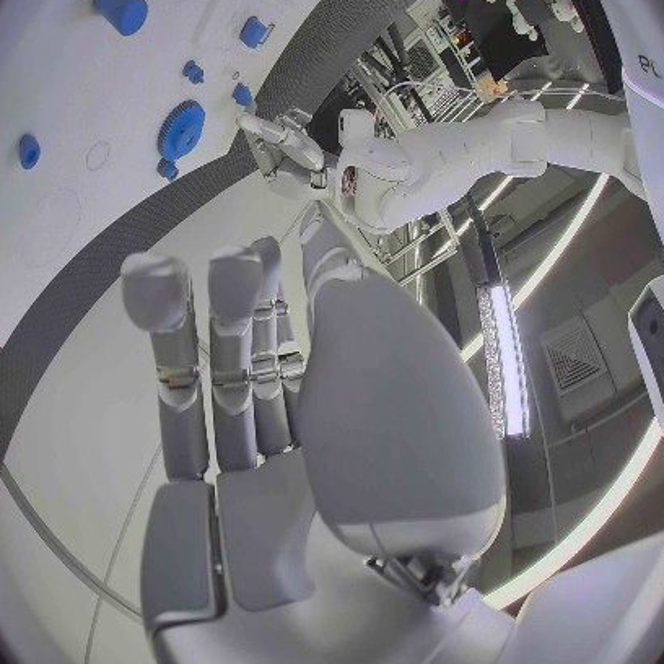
Of the spot at [301, 100] and the spot at [498, 358], the more remote from the camera is the spot at [498, 358].
The depth of the spot at [518, 383] is 18.8 inches.
Measured point to point, the spot at [498, 358] and the spot at [174, 113] are 30.9 inches apart.
When the spot at [246, 161] and the spot at [174, 113] are compared by distance to the camera, the closer is the spot at [174, 113].
